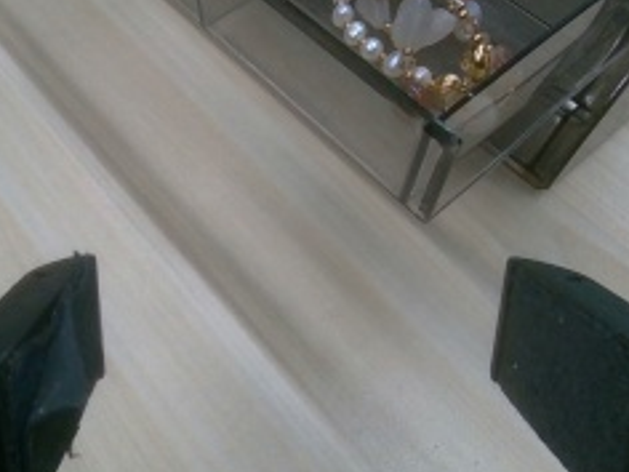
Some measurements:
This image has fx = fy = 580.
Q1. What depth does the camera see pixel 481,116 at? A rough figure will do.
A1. 0.12 m.

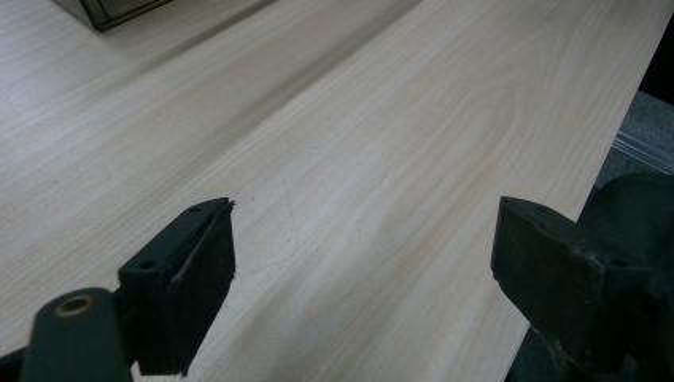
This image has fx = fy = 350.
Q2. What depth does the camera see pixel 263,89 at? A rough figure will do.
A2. 0.18 m.

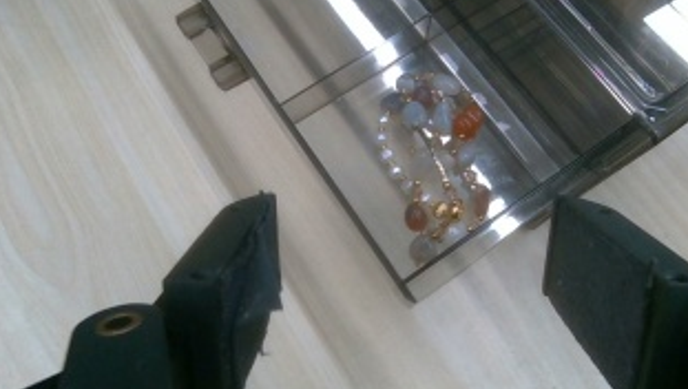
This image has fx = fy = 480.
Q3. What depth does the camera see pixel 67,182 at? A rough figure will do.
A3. 0.24 m.

